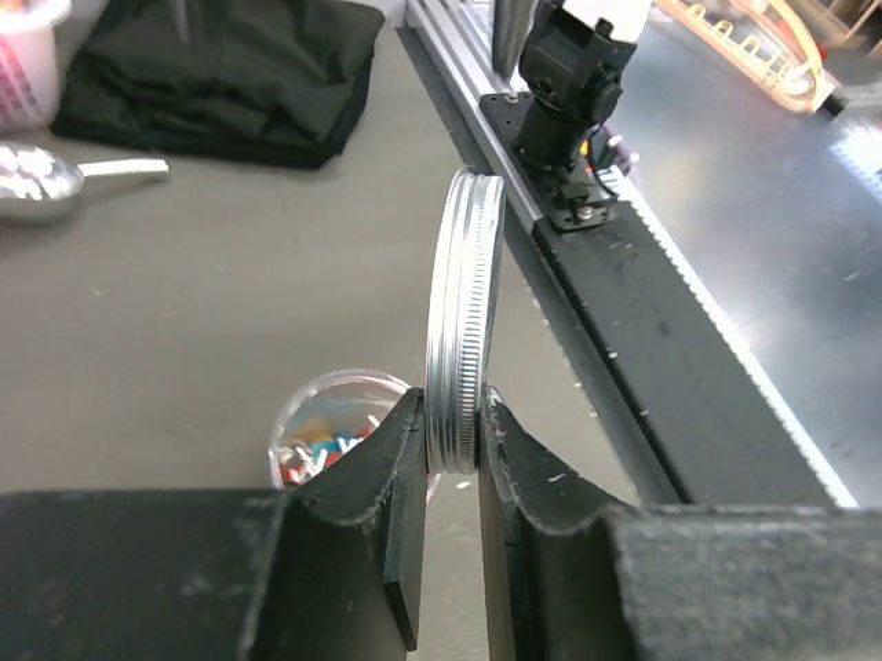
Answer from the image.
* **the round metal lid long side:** 73 mm
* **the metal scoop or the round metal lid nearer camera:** the round metal lid
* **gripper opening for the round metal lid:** 14 mm
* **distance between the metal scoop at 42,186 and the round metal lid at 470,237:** 400 mm
